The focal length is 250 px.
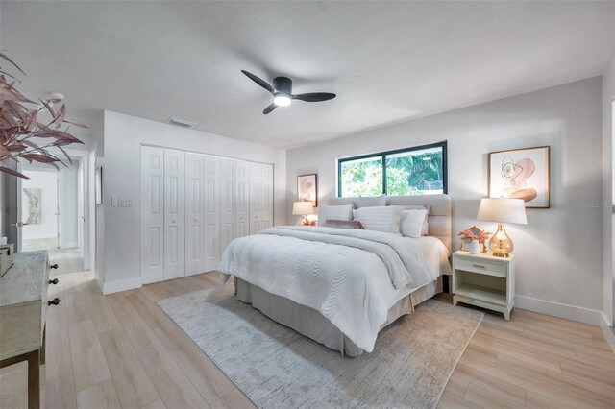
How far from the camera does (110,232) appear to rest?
10.7 feet

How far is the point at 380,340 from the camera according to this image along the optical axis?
2131 millimetres

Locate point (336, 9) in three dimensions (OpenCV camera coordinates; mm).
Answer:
(189, -1263, 1595)

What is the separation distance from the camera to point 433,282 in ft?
9.79

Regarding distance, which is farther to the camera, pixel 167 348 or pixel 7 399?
pixel 167 348

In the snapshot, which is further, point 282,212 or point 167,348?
point 282,212

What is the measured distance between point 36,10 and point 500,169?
4.29 m

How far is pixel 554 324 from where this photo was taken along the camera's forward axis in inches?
94.7

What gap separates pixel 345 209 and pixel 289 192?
2.03 m

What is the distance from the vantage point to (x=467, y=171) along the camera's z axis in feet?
10.4

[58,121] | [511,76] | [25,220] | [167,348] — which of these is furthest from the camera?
[25,220]

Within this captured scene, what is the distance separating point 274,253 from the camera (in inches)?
94.1

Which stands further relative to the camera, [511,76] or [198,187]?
[198,187]

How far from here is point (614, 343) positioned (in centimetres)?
203

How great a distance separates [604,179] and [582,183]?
180 mm

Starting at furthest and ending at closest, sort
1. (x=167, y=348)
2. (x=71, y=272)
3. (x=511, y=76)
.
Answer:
(x=71, y=272) → (x=511, y=76) → (x=167, y=348)

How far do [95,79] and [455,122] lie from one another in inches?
163

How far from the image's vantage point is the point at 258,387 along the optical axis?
1.62 m

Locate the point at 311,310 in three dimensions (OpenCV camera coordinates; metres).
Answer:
(0.04, 0.91, 2.11)

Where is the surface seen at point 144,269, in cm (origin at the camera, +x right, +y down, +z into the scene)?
(-237, 94, 359)

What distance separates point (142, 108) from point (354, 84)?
8.80 feet

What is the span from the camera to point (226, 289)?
11.0 feet

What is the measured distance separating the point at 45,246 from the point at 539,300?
9.73 m
